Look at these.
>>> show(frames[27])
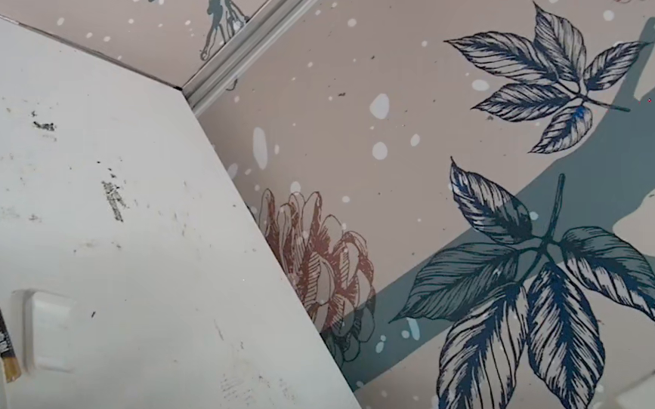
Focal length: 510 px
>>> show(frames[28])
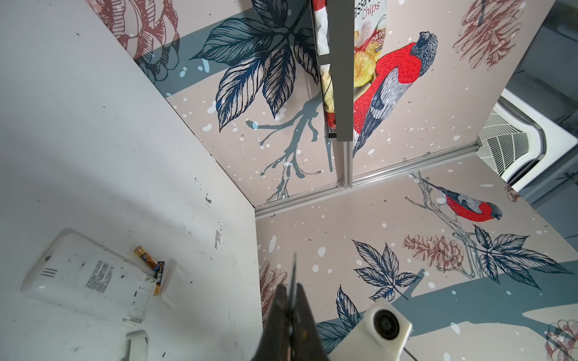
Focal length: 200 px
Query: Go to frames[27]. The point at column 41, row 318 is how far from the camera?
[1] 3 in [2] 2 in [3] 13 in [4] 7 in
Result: 3
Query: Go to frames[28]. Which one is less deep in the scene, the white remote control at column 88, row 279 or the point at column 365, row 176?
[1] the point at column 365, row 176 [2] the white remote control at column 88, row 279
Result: 2
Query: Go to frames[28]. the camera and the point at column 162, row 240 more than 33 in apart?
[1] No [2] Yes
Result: 1
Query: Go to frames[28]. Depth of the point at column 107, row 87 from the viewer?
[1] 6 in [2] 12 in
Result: 2
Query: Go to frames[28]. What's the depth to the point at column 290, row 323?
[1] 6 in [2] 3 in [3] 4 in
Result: 2
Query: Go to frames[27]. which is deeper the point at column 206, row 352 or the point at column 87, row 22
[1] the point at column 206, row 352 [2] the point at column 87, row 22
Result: 2
